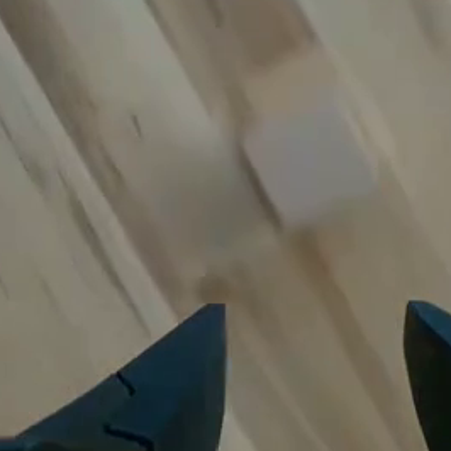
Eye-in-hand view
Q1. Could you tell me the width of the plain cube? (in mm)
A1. ~38 mm

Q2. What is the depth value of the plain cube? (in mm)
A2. ~186 mm

